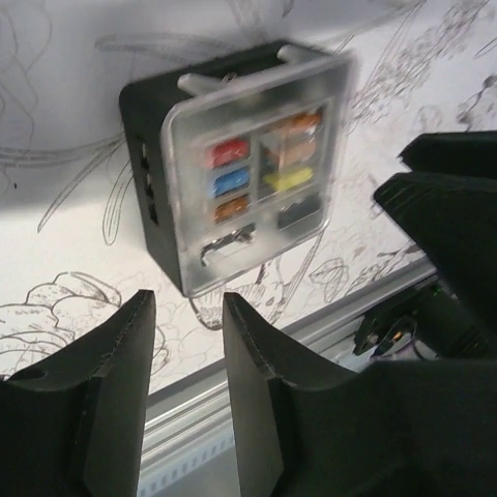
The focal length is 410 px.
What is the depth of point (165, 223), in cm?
15.7
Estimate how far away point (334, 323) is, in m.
0.387
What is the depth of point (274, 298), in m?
0.299
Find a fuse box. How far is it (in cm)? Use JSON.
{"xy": [233, 135], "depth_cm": 14.1}
